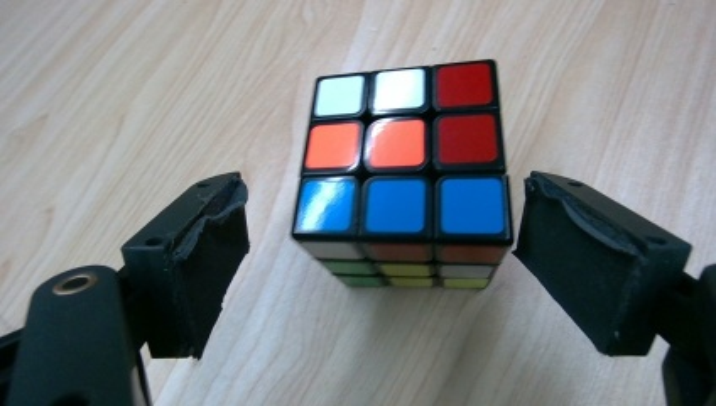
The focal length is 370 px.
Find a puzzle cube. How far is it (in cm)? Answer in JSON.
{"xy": [404, 217], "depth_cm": 9.2}
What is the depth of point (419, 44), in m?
0.189
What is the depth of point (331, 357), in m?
0.138
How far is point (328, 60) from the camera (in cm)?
19.9
